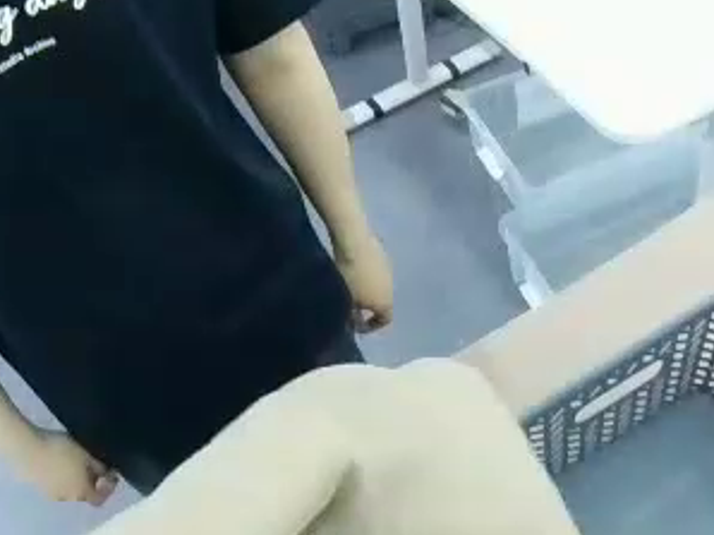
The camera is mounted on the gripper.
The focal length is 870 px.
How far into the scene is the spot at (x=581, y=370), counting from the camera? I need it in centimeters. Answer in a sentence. The spot at (x=581, y=370) sits 73.9 cm from the camera.
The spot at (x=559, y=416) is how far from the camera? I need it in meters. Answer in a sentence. The range from the camera to the spot at (x=559, y=416) is 0.606 m.
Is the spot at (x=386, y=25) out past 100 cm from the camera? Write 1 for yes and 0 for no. 1
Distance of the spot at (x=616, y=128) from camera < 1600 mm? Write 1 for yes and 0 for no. 1
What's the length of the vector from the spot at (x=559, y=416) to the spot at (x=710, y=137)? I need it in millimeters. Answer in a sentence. From the spot at (x=559, y=416) to the spot at (x=710, y=137) it is 737 mm.
